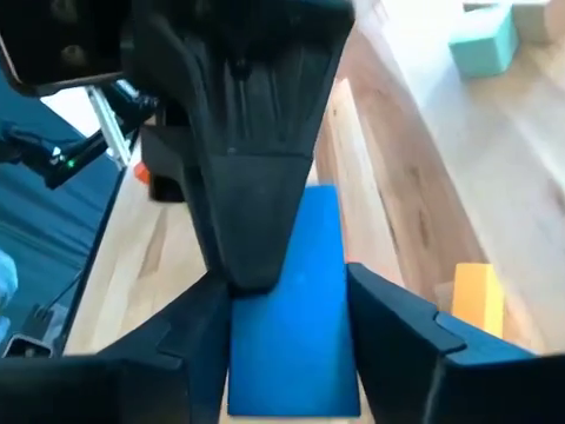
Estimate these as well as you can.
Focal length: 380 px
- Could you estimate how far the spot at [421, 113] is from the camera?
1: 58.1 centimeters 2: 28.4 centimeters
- 2
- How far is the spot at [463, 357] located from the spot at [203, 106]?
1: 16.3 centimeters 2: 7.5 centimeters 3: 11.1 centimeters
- 2
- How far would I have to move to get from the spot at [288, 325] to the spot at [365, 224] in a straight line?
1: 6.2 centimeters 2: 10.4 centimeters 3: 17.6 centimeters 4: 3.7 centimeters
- 3
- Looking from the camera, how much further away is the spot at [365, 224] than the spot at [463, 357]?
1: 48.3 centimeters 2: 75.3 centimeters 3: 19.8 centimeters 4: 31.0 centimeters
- 3
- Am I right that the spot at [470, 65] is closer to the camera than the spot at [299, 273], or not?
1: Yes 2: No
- 2
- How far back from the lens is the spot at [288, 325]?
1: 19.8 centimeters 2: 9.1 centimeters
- 2
